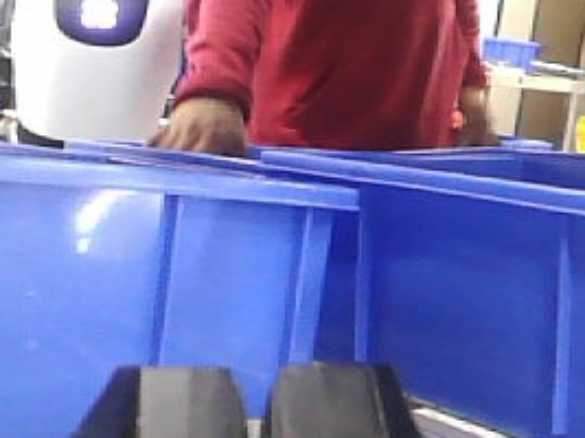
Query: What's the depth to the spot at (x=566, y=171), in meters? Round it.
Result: approx. 1.13 m
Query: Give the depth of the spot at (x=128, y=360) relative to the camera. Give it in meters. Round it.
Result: approx. 0.66 m
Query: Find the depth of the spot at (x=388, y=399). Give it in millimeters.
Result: approx. 115 mm
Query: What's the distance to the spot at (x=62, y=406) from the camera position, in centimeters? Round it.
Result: approx. 64 cm
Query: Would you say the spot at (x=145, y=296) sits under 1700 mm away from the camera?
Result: yes
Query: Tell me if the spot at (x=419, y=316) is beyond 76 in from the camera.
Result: no
